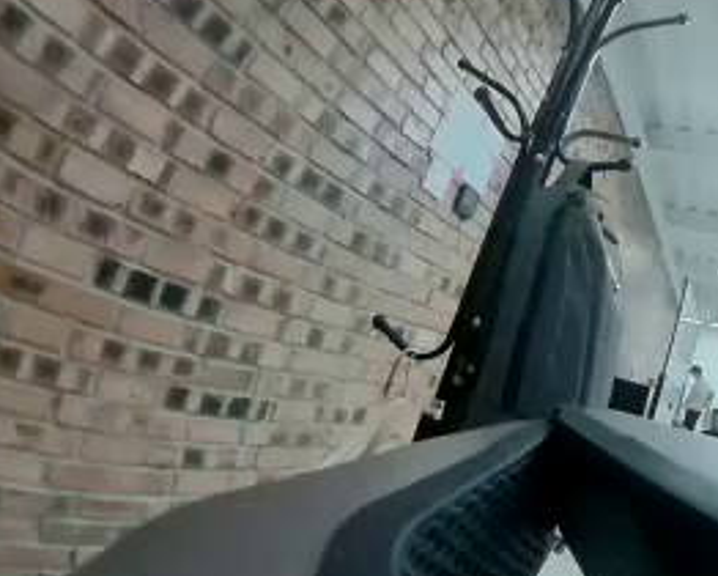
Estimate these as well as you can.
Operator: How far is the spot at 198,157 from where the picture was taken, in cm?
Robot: The depth is 72.4 cm.
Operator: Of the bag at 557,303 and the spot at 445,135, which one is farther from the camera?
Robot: The spot at 445,135 sits farther back.
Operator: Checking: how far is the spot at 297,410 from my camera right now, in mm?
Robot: Looks like 1029 mm.
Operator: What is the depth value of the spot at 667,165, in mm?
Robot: 2533 mm, roughly.
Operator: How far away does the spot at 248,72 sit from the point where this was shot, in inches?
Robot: Its depth is about 28.2 in.
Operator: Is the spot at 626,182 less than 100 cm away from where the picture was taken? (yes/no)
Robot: no
